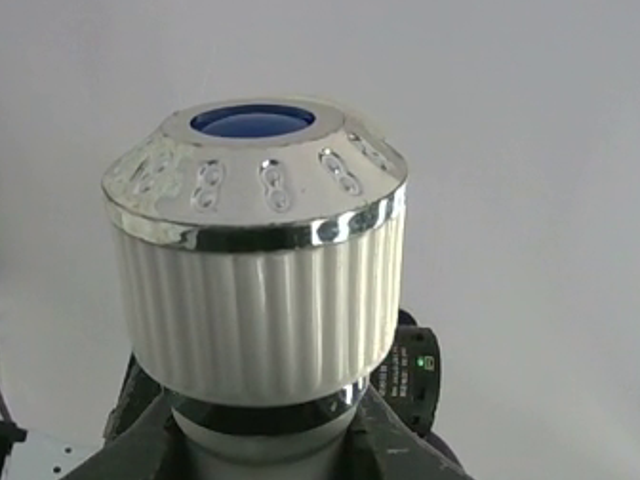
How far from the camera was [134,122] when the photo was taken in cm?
80.3

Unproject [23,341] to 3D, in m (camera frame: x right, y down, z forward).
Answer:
(-0.361, 0.124, 0.883)

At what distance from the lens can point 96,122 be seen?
0.802 metres

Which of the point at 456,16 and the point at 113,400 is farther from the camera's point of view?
the point at 113,400

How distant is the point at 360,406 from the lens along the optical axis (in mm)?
121

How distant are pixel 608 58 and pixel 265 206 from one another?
2.566 feet

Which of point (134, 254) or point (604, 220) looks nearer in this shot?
point (134, 254)

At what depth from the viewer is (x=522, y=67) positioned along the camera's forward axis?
785mm

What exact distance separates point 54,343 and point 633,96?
2.319 ft

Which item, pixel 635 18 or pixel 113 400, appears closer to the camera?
pixel 635 18

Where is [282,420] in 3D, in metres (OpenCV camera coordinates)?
(-0.005, 0.023, 0.093)

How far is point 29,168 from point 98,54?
15.0cm

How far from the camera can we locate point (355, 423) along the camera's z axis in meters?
0.113

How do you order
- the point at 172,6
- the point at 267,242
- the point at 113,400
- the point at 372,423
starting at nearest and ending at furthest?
1. the point at 267,242
2. the point at 372,423
3. the point at 172,6
4. the point at 113,400

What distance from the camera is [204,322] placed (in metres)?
0.085

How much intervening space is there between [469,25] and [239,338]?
29.21 inches

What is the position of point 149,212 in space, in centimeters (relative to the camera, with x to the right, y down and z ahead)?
(-1.9, -0.3, 8.2)

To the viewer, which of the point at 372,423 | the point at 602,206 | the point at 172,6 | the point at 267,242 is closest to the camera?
the point at 267,242

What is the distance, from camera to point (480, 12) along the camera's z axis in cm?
77.0

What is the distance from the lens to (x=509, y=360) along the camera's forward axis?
2.898ft

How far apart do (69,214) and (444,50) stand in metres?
0.445

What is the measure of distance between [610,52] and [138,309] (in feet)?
2.574

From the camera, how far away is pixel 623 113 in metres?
0.798
